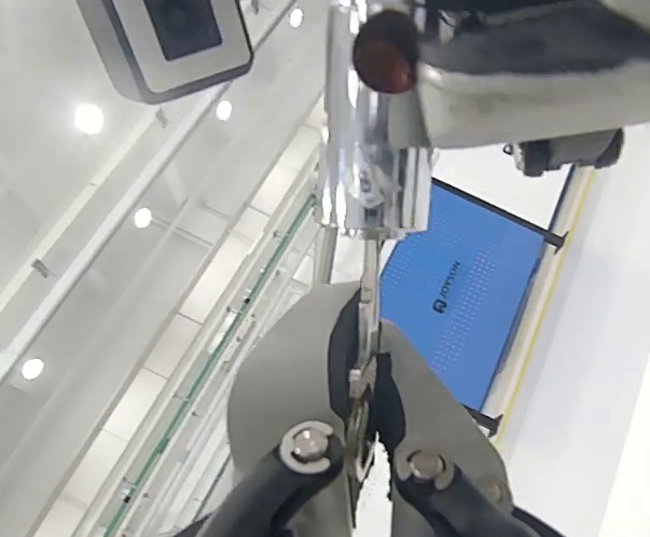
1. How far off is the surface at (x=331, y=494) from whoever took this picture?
Approximately 0.08 metres.
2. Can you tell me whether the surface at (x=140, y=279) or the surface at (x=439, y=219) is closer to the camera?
The surface at (x=439, y=219).
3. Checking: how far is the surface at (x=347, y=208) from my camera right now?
Approximately 0.11 metres.
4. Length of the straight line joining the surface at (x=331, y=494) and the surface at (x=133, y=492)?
Approximately 6.11 metres.
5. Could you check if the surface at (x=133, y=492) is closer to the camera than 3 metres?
No.
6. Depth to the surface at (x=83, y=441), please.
Approximately 5.02 metres.
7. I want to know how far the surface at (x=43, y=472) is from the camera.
Approximately 4.75 metres.
